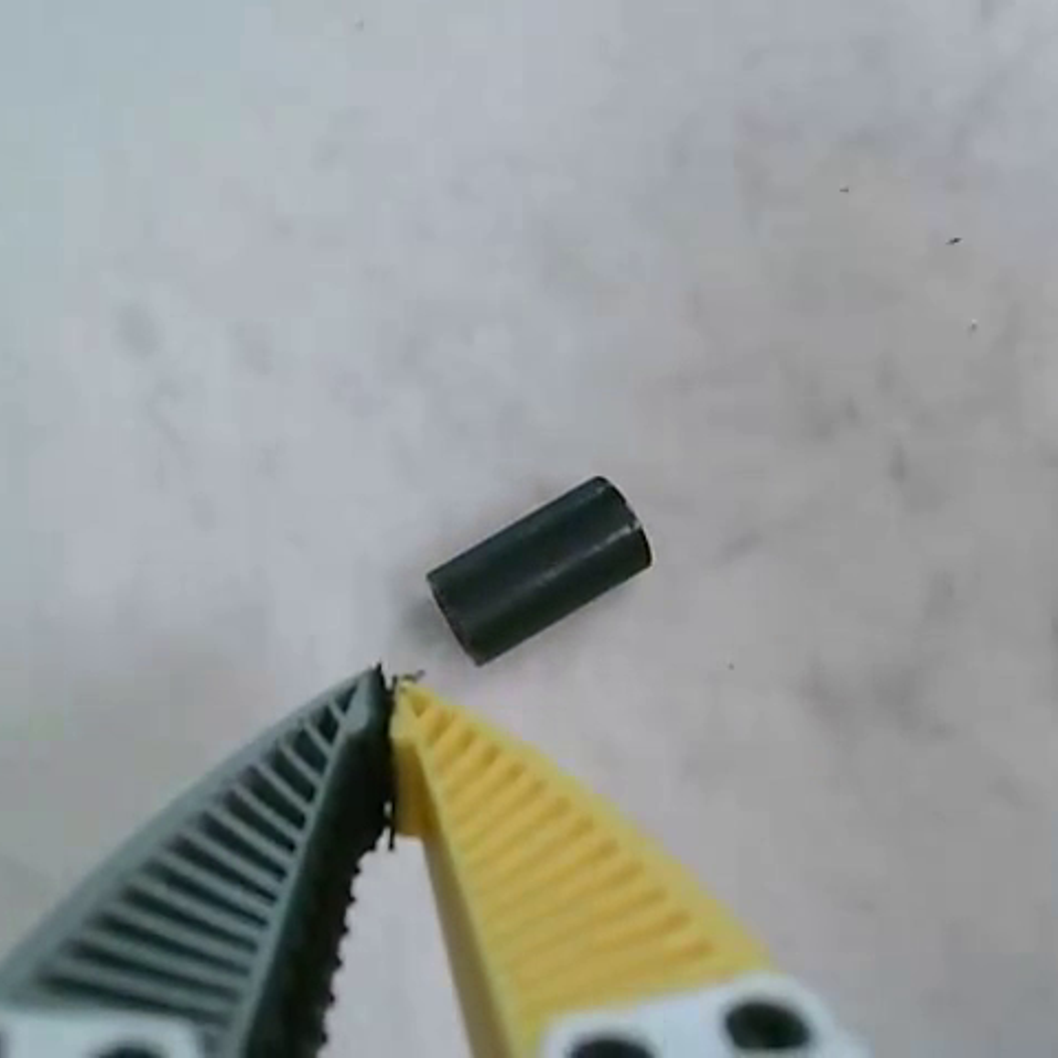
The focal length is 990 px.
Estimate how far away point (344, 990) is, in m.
0.160
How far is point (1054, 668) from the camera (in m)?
0.172
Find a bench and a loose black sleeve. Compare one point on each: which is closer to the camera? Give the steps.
Bench: at (80, 331), depth ≈ 20.0 cm
Loose black sleeve: at (541, 569), depth ≈ 16.7 cm
Comparison: 16.7 < 20.0
Answer: loose black sleeve
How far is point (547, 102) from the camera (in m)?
0.214
